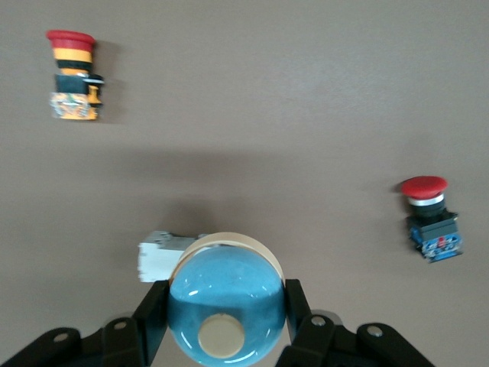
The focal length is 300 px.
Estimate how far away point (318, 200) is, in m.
0.306
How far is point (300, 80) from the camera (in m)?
0.283
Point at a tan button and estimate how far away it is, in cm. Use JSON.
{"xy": [221, 332], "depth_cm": 12.0}
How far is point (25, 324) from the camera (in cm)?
35.8
